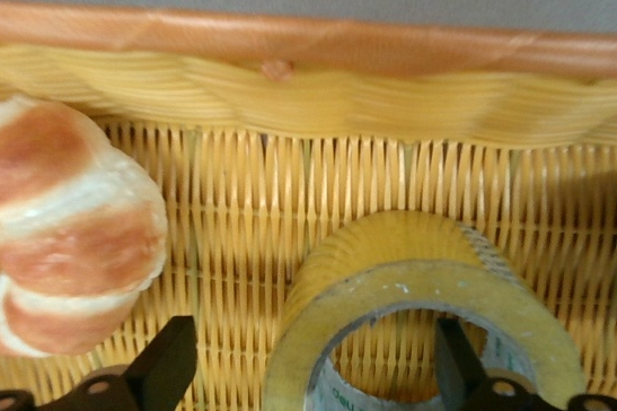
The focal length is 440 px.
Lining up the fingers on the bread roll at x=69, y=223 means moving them 76 mm left and 51 mm up.
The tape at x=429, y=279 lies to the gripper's right.
